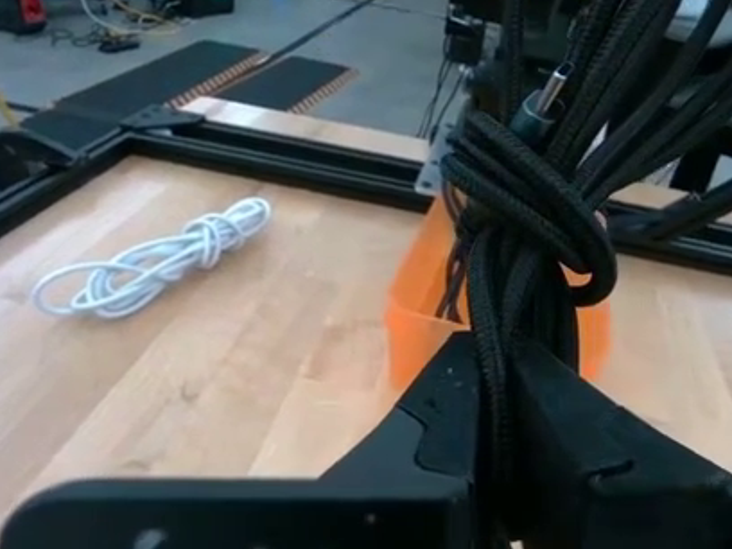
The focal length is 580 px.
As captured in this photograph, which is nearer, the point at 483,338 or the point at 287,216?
the point at 483,338

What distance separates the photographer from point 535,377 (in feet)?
0.271

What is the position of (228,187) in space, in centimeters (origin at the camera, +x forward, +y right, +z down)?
(54.8, -12.4, -8.0)

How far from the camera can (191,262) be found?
42.1 cm

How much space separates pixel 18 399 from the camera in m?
0.333

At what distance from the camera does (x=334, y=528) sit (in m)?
0.036

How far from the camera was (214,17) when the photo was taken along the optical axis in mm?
4169

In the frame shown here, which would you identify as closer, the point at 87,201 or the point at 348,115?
the point at 87,201

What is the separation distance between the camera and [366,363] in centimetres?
37.2

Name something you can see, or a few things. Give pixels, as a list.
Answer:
- tray (424, 304)

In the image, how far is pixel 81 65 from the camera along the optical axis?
10.466ft

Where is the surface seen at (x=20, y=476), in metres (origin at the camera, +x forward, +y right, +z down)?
(0.296, -0.164, 0.096)

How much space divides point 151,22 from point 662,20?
4.339 metres

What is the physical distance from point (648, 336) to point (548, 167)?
36.5 cm

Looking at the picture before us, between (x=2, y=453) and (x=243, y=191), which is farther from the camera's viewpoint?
(x=243, y=191)

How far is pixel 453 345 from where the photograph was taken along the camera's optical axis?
99mm

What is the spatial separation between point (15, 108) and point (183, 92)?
0.708 m

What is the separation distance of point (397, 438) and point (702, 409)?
1.204ft
